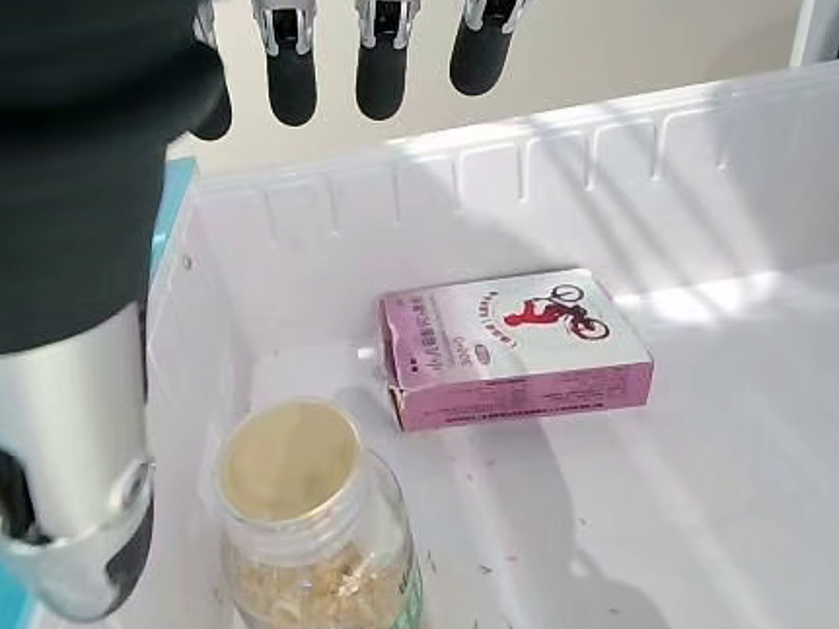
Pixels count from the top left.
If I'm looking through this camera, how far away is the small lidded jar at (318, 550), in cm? 14.7cm from the camera.
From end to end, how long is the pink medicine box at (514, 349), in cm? I'd guess 11.2cm.
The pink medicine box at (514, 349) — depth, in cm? Around 26.9cm.
